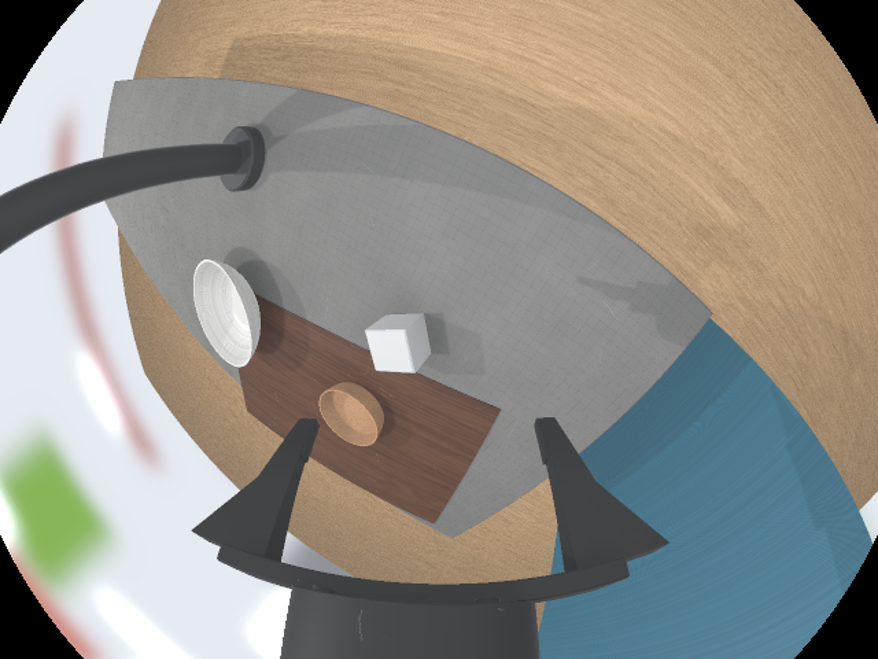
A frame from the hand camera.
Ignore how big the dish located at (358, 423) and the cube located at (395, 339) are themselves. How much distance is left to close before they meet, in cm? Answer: 7.3
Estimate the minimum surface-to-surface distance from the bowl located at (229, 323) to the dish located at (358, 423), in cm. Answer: 11.5
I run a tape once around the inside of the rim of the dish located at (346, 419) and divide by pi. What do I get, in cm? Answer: 8.9
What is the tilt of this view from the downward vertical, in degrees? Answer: 31
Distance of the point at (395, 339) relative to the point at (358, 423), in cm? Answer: 19.1
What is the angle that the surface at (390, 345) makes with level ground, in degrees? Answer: 0
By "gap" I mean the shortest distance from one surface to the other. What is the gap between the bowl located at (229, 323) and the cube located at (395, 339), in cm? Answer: 18.1
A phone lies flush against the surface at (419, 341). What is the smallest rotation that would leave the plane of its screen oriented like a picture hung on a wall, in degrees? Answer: 0
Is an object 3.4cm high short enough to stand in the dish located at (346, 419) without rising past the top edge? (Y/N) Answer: N
